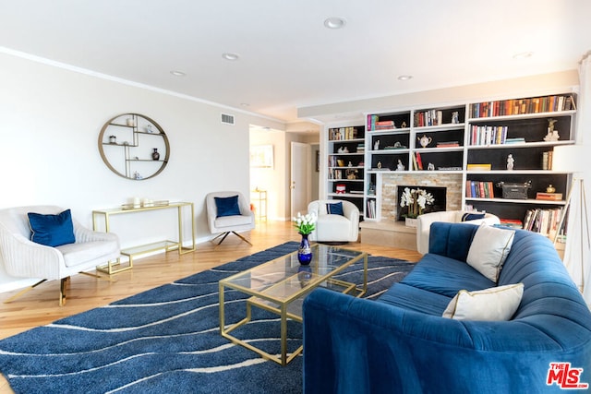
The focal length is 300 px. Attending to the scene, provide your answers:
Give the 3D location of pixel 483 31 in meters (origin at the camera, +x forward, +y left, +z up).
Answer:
(2.52, -1.59, 1.40)

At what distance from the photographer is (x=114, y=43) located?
2.76 metres

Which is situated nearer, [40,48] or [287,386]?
[287,386]

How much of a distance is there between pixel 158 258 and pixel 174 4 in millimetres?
3139

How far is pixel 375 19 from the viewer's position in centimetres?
231

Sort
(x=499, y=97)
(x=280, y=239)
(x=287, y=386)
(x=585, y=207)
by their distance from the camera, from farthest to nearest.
(x=280, y=239) → (x=499, y=97) → (x=585, y=207) → (x=287, y=386)

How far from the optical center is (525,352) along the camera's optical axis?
84cm

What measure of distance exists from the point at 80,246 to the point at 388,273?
321 centimetres

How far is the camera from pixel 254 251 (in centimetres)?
444

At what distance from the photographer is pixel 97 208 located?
3689 millimetres

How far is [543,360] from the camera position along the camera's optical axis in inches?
32.7

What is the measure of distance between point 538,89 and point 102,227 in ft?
18.5

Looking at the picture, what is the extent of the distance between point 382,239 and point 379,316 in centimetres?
389

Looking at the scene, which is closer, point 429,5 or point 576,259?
point 429,5

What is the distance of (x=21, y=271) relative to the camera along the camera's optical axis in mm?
2674

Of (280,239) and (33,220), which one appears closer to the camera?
(33,220)

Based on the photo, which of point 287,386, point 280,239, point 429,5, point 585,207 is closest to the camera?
point 287,386

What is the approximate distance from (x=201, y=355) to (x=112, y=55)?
2993 millimetres

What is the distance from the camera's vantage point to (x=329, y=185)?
593 cm

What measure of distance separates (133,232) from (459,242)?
3.99 metres

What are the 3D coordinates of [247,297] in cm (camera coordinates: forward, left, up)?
(279, 45, -95)

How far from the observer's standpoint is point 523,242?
213 cm

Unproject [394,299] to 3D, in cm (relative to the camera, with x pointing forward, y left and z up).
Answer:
(182, -61, -63)
